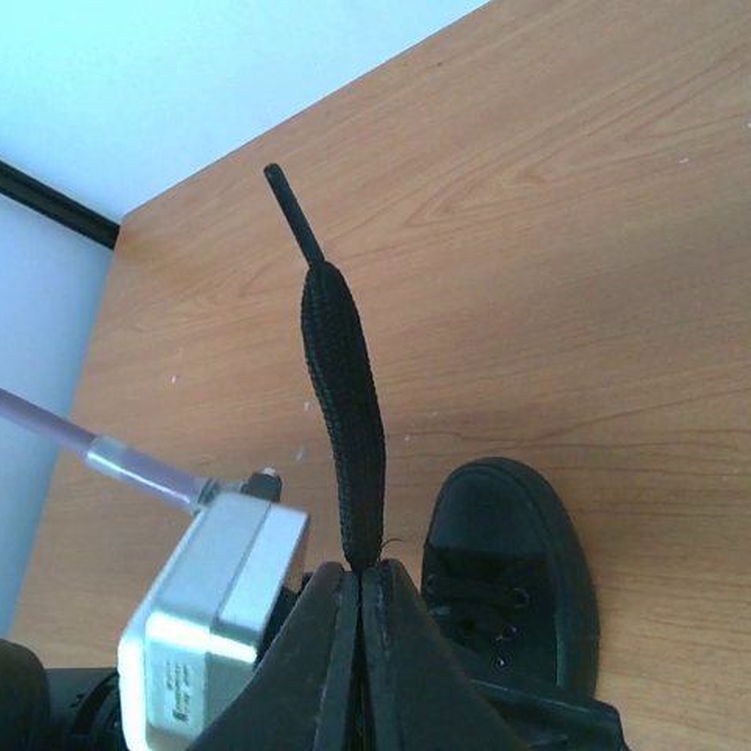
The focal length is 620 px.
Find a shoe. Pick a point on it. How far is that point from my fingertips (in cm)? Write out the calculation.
Where the fingertips would meet: pixel (359, 591), depth ≈ 9.5 cm
Shoe: pixel (506, 582), depth ≈ 29.7 cm
Forward = object depth - fingertip depth = 29.7 - 9.5 = 20.2 cm
Right of the fingertips ≈ 7.3 cm
Down from the fingertips ≈ 6.7 cm
Total distance = √(forward² + right² + down²) = √(20.2² + 7.3² + 6.7²) = 22.5 cm
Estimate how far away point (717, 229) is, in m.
0.328
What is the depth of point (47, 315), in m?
0.828
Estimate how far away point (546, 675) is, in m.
0.279
